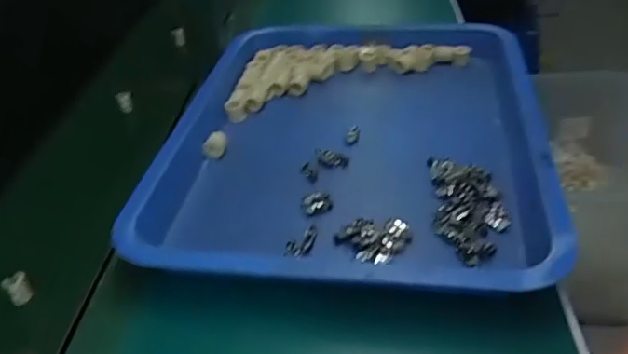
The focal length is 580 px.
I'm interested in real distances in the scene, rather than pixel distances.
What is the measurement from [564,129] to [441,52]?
92.4 cm

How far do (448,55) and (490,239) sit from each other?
31.8 cm

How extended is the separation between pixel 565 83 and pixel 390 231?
1.116 meters

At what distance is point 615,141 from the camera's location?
4.903 feet

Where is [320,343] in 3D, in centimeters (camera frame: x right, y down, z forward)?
(0.5, 12.8, 44.5)

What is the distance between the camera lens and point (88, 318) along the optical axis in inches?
17.26

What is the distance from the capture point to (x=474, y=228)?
1.522 ft

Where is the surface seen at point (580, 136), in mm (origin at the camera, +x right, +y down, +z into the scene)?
(690, -105, 1496)

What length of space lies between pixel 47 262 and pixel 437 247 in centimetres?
52.2

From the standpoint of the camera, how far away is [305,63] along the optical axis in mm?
695

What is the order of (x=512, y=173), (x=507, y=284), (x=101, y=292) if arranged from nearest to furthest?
(x=507, y=284) → (x=101, y=292) → (x=512, y=173)

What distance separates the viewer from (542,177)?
1.553 ft

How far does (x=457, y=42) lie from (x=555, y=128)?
89.3cm

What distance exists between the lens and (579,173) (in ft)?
4.491

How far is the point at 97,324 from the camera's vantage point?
0.440 meters

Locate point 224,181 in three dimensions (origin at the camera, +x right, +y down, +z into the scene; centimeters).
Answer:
(-8.8, 0.4, 56.5)

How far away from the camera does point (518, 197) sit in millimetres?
477

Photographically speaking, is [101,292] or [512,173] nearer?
[101,292]

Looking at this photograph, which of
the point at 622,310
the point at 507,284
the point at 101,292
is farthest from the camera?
the point at 622,310

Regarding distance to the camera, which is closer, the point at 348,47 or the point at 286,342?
the point at 286,342

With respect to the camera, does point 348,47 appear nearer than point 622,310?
Yes

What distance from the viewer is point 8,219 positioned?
735mm
